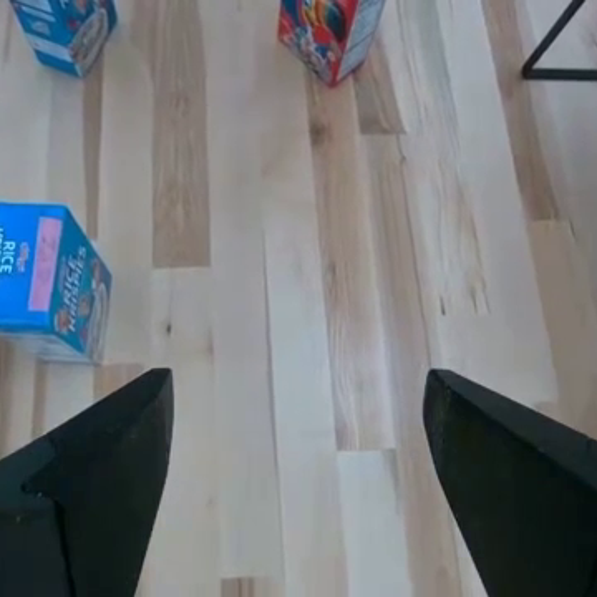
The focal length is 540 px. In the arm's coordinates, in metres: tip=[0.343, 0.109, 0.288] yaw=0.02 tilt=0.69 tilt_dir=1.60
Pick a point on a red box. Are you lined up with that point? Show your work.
Red box: at (329, 27)
Where the gripper would land if lowered vertically: (269, 462)
Error right in the picture ~ 0.047 m
Error up in the picture ~ 0.328 m
Picture right, in the arm's axes = (cos(yaw), sin(yaw)) = (cos(0.02), sin(0.02)) = (1.000, 0.020)
Picture up, in the arm's axes = (-sin(yaw), cos(yaw)) = (-0.020, 1.000)
Move = error right * picture right + error up * picture up = 0.047 * (1.000, 0.020) + 0.328 * (-0.020, 1.000) = (0.040, 0.329) m
New position = tip + move = (0.343, 0.109) + (0.040, 0.329) = (0.383, 0.438) m
Distance to move = sqrt(0.040**2 + 0.329**2) = 0.331 m
Lined up (within 0.02 m)? 0.331 >= 0.02, so no
